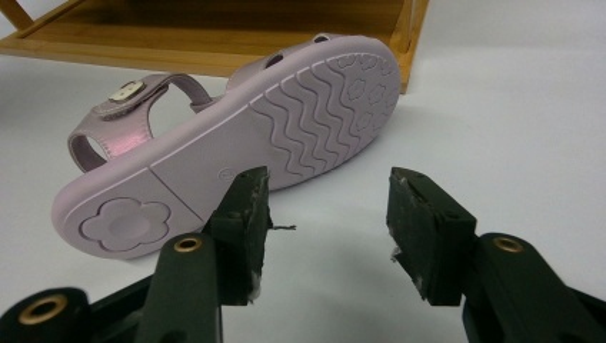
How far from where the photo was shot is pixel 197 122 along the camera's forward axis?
128 millimetres

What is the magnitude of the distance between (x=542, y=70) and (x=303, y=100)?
176 mm

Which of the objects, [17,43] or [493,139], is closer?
[493,139]

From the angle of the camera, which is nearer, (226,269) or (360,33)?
(226,269)

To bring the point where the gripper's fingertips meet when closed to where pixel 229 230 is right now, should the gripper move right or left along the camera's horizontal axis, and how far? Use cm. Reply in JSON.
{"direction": "left", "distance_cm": 2.5}

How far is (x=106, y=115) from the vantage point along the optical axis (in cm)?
14.0

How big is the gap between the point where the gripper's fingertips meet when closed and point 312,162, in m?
0.051

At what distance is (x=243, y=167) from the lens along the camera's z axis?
146 mm

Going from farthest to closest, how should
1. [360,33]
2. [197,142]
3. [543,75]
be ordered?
[360,33] → [543,75] → [197,142]

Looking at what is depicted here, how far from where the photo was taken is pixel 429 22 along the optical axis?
0.262m

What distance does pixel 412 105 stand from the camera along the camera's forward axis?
7.96 inches

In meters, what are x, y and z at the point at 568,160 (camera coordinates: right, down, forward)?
(0.137, -0.005, 0.159)

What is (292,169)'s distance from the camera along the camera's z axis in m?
0.160

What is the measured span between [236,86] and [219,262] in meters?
0.081

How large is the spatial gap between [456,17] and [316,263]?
0.795ft

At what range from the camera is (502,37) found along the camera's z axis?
23.3cm

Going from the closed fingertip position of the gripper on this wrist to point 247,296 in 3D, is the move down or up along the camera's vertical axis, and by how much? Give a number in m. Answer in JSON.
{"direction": "down", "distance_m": 0.023}

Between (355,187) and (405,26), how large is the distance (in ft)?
0.407

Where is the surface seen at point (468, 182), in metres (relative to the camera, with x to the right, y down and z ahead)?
(0.086, 0.006, 0.160)

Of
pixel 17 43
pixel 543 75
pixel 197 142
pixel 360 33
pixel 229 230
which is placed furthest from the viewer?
pixel 17 43

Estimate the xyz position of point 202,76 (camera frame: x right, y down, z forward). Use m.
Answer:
(-0.086, -0.081, 0.266)

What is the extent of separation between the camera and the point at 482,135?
178 mm

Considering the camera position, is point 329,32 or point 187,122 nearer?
point 187,122

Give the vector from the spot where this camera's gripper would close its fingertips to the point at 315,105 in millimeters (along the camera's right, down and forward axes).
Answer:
(-3, -36, 28)

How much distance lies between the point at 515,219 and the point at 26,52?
1.560ft

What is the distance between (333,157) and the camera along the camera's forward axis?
168 mm

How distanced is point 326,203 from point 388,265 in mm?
44
